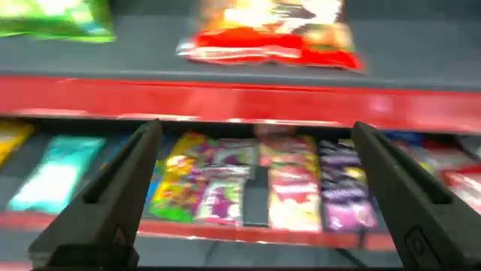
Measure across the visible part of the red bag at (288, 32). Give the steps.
Actual size ≈ 15.0 cm
Edge pixels: (201, 28), (351, 35)
Size in pixels = √((351 − 201)² + (35 − 28)²) = 150 px
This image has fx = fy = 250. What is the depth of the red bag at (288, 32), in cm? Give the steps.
Depth = focal length × actual size ÷ size in pixels = 250 × 15.0 ÷ 150 = 25.0 cm
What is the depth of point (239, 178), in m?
0.597
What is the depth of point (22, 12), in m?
0.273
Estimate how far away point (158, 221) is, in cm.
56.2
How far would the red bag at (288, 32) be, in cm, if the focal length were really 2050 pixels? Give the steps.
Depth = focal length × actual size ÷ size in pixels = 2050 × 15.0 ÷ 150 = 205.0 cm
